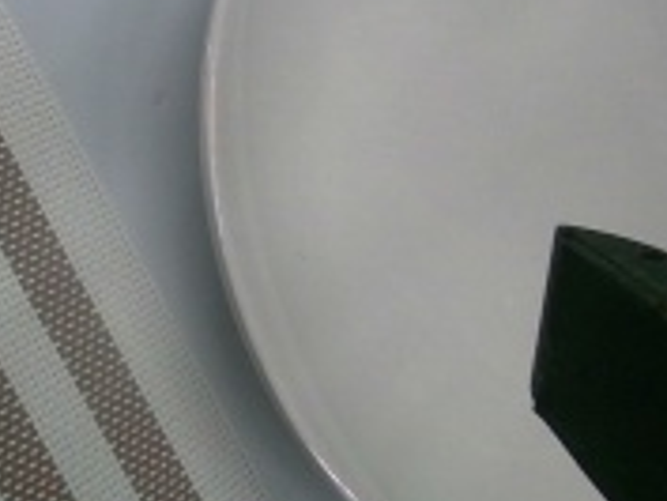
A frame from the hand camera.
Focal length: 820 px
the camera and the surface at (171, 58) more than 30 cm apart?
No
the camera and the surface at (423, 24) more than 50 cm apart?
No
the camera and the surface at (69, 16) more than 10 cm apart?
Yes
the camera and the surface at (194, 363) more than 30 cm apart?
No
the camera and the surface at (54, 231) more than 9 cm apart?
Yes
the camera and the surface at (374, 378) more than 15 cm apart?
Yes
